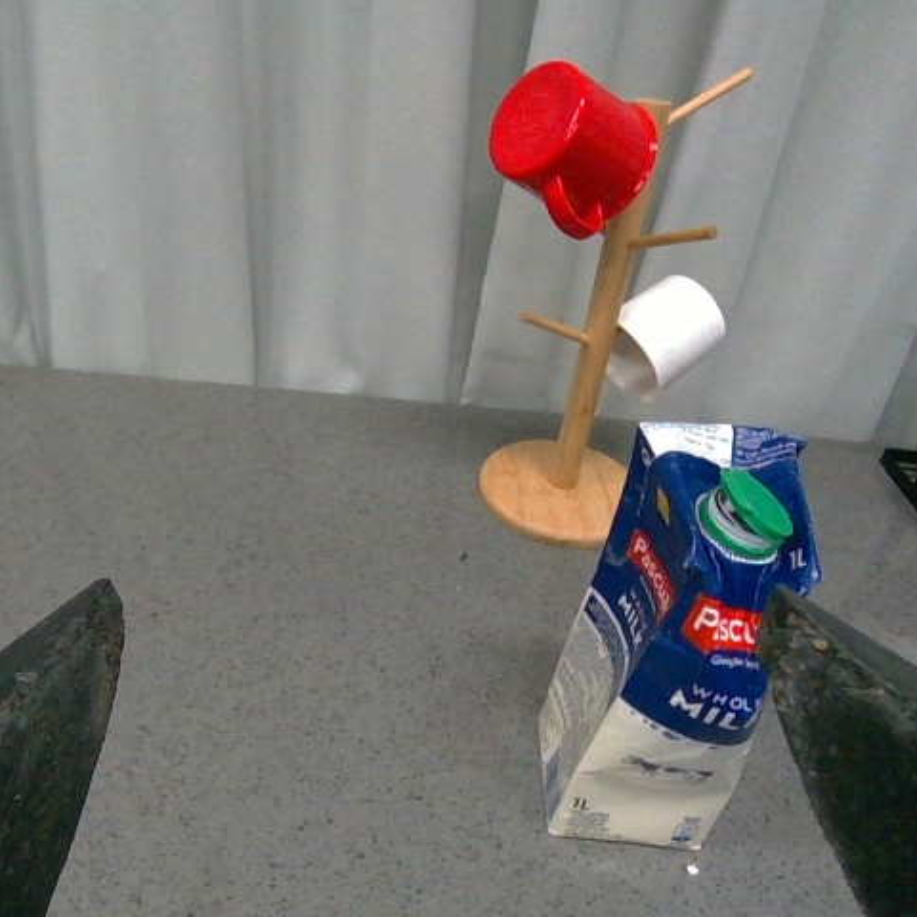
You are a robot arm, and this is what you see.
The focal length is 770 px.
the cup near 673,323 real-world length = 8.9 cm
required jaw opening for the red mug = 6.6 cm
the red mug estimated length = 9.2 cm
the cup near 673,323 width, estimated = 6.1 cm
